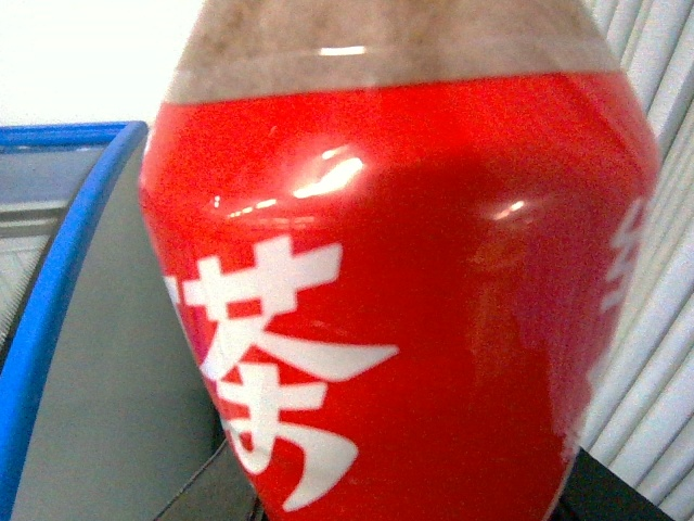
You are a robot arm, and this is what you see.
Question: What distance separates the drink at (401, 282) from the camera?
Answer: Depth: 63mm.

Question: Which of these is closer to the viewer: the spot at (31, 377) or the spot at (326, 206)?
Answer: the spot at (326, 206)

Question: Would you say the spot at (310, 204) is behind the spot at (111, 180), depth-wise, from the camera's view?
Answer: Nope.

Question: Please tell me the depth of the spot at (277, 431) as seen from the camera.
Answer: Somewhere near 66mm.

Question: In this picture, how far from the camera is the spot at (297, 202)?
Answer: Approximately 67mm.

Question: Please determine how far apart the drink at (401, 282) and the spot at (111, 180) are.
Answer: Approximately 631mm.

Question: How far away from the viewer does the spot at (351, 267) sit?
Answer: The spot at (351, 267) sits about 63mm away.

